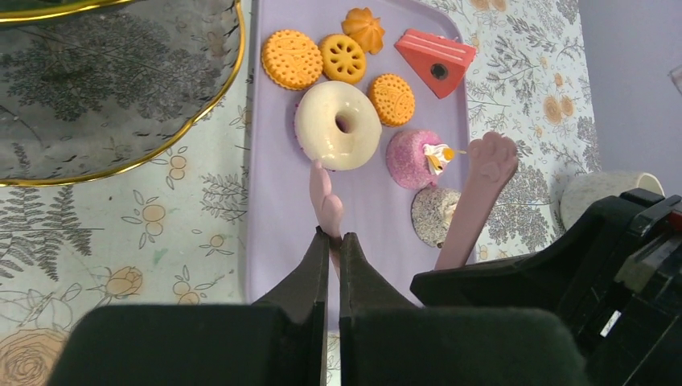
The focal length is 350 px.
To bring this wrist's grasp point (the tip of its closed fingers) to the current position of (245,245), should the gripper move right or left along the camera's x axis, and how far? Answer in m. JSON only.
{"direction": "left", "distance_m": 0.066}

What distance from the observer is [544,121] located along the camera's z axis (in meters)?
0.45

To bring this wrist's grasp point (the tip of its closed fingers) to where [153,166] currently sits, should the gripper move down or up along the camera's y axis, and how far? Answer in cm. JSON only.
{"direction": "up", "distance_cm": 3.9}

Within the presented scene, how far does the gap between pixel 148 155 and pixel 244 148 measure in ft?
0.25

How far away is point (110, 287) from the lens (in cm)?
20.2

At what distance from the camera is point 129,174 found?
8.42 inches

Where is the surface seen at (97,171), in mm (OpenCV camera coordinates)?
(-145, -15, 202)

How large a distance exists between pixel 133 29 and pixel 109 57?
0.03 meters

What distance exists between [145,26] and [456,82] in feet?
0.85

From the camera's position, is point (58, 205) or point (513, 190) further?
point (513, 190)

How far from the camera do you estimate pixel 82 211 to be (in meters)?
0.20

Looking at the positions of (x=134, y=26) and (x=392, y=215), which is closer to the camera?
(x=134, y=26)

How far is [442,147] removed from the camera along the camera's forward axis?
300 mm

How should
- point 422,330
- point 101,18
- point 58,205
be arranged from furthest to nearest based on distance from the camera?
point 101,18, point 58,205, point 422,330

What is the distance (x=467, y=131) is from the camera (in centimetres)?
35.4

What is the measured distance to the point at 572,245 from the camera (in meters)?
0.13

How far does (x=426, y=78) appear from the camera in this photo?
1.119 ft

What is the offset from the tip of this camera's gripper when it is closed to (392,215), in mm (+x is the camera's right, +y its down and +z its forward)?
(46, -2, 156)

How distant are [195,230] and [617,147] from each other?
0.62 metres

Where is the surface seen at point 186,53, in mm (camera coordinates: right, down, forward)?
(-109, -100, 240)

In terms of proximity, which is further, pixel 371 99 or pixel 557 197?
pixel 557 197

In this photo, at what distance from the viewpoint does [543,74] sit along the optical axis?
464 millimetres

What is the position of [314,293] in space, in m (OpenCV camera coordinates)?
(-0.007, 0.023, 0.083)

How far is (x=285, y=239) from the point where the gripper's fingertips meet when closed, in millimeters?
115

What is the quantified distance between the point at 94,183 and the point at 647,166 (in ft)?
2.21

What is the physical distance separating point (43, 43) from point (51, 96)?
0.03 m

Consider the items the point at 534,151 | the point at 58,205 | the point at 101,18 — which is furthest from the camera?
the point at 534,151
